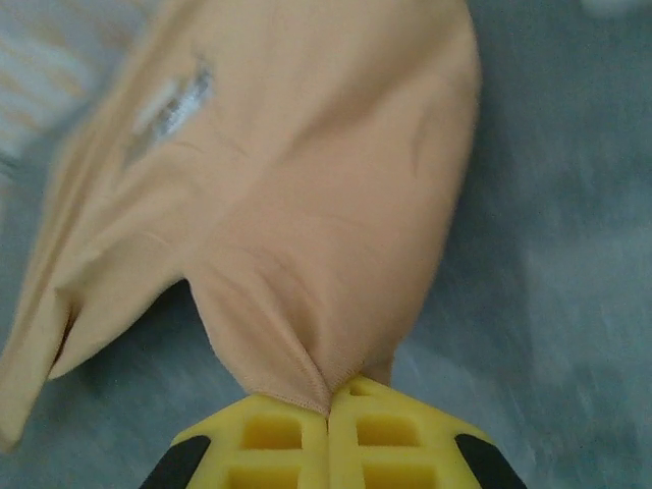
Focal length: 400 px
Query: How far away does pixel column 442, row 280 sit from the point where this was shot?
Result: Pixel column 442, row 280 sits about 25.8 cm away.
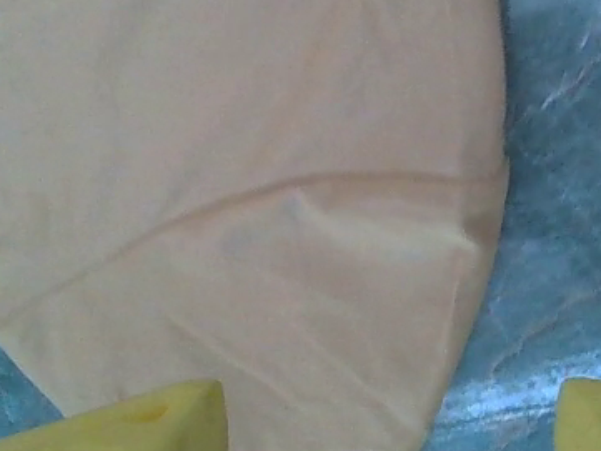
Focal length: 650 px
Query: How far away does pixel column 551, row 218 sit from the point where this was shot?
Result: Pixel column 551, row 218 sits about 16.4 cm away.
